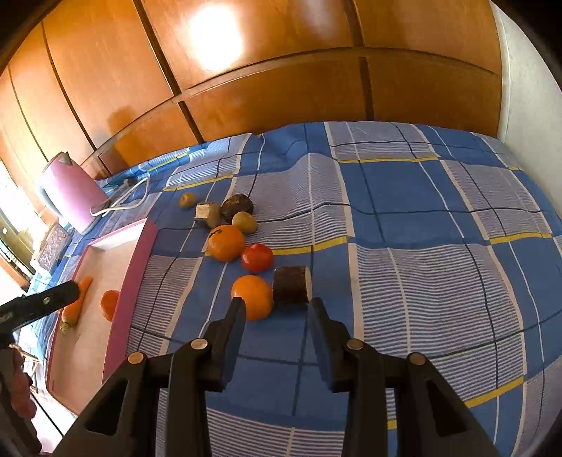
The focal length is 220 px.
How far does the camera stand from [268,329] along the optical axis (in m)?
0.168

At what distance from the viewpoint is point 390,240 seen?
19.1cm

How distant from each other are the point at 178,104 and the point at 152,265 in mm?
374

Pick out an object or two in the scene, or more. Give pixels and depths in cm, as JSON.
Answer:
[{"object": "dark cut cylinder", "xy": [292, 284], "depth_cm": 15.8}, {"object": "red tomato", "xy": [257, 258], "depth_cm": 20.1}, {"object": "wooden wardrobe", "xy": [281, 70], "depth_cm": 31.6}]

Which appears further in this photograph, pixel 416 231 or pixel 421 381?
pixel 416 231

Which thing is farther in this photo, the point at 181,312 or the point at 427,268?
the point at 181,312

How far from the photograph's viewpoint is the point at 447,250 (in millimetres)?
163

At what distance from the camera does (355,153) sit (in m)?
0.293

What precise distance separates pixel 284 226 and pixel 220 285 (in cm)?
9.5

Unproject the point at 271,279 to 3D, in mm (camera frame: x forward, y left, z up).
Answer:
(202, 4, -32)

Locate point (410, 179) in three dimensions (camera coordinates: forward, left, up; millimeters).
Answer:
(235, -176, 86)

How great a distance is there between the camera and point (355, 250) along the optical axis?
183 millimetres

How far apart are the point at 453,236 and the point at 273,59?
1.354ft

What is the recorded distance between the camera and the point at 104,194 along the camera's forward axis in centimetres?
46.7

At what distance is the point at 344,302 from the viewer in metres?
0.164

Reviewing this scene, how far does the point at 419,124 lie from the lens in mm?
301

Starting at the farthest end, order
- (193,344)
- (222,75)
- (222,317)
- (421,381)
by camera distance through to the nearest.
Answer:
(222,75) → (222,317) → (193,344) → (421,381)

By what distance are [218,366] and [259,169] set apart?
0.310 m
